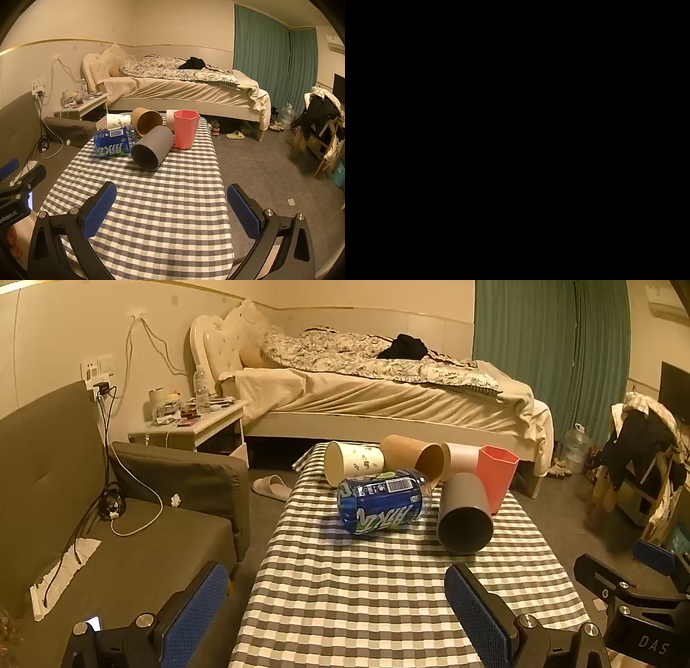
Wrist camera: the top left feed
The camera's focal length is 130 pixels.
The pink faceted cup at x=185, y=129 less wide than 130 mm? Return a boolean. true
